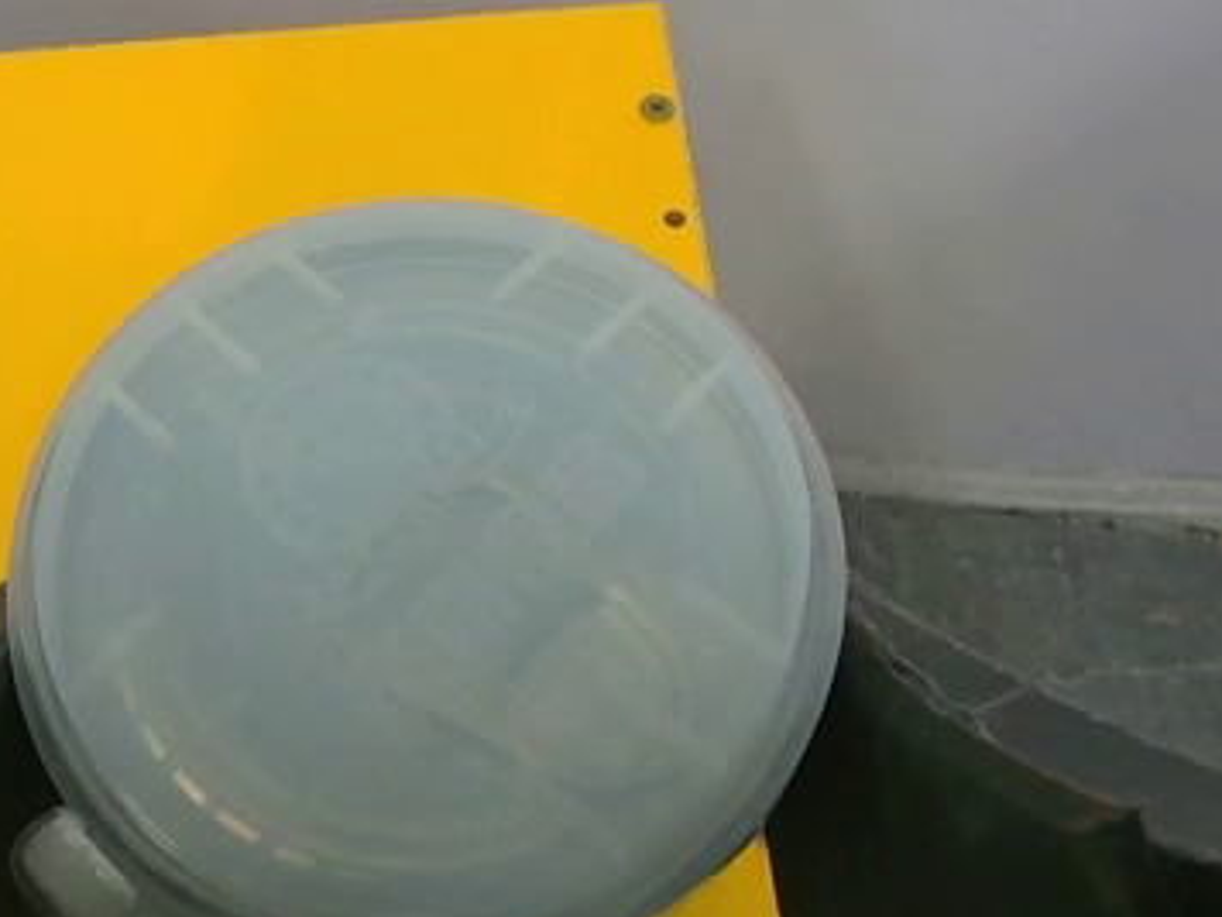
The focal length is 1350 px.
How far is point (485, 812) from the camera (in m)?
0.100
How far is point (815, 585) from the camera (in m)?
0.107
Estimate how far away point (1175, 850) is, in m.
0.063
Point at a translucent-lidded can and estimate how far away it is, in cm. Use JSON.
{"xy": [427, 561], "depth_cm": 10.5}
